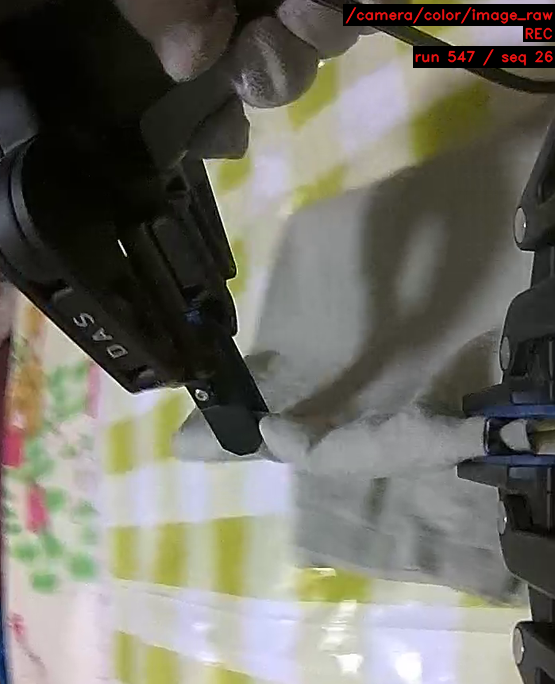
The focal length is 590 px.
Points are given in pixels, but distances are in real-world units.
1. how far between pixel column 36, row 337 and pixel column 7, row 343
120.2 centimeters
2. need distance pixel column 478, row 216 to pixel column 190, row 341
14.7 centimeters
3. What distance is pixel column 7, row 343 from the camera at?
208.4 centimeters
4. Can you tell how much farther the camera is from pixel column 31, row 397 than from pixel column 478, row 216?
76.4 centimeters
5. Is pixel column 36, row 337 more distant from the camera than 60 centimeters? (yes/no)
Yes
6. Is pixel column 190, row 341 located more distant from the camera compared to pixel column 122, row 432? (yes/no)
No
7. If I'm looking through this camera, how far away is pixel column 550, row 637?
7.6 centimeters
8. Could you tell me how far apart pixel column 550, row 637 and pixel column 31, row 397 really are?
106.7 centimeters
